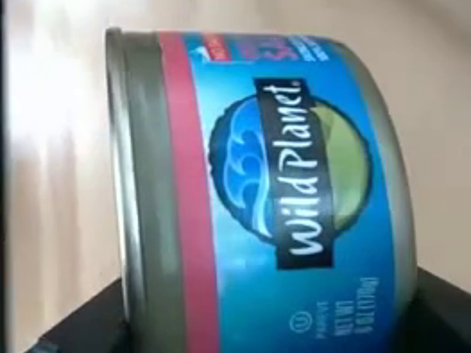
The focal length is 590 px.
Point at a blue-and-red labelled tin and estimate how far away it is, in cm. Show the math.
Location: (265, 203)
Opposite edges: (122, 249), (411, 225)
Size in pixels = sqrt((411 - 122)**2 + (249 - 225)**2) = 290 px
Real size ~ 4.4 cm
Depth = focal length * real size / size in pixels = 590 * 4.4 / 290 = 9.0 cm
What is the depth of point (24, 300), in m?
0.518
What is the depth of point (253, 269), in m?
0.082
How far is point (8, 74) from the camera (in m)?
0.577
